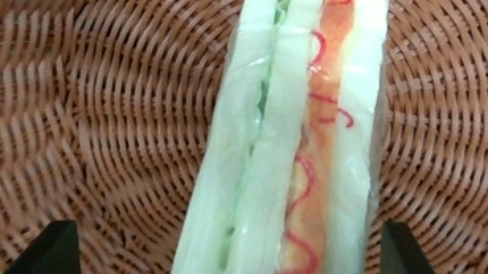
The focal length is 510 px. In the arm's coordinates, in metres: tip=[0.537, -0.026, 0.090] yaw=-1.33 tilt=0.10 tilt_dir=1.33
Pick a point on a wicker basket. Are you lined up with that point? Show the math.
Wicker basket: at (19, 73)
Spot straight below the gripper: (234, 229)
Gap right in the image ~ -0.107 m
Gap up in the image ~ 0.041 m
Image right, in the arm's axes = (cos(yaw), sin(yaw)) = (cos(-1.33), sin(-1.33)) = (0.238, -0.971)
Image up, in the arm's axes = (-sin(yaw), cos(yaw)) = (0.971, 0.238)
Move = gap right * image right + gap up * image up = -0.107 * (0.238, -0.971) + 0.041 * (0.971, 0.238) = (0.014, 0.114) m
Target = tip + move = (0.537, -0.026) + (0.014, 0.114) = (0.551, 0.088) m
Length of the move = sqrt(0.014**2 + 0.114**2) = 0.115 m
Lined up (within 0.02 m)? 0.115 >= 0.02, so no
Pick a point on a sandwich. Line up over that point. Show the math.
Sandwich: at (295, 152)
Spot straight below the gripper: (234, 229)
Gap right in the image ~ 0.020 m
Gap up in the image ~ 0.029 m
Image right, in the arm's axes = (cos(yaw), sin(yaw)) = (cos(-1.33), sin(-1.33)) = (0.238, -0.971)
Image up, in the arm's axes = (-sin(yaw), cos(yaw)) = (0.971, 0.238)
Move = gap right * image right + gap up * image up = 0.020 * (0.238, -0.971) + 0.029 * (0.971, 0.238) = (0.033, -0.013) m
Target = tip + move = (0.537, -0.026) + (0.033, -0.013) = (0.570, -0.039) m
Length of the move = sqrt(0.033**2 + (-0.013)**2) = 0.035 m
Lined up before moving (within 0.02 m)? 0.035 >= 0.02, so no
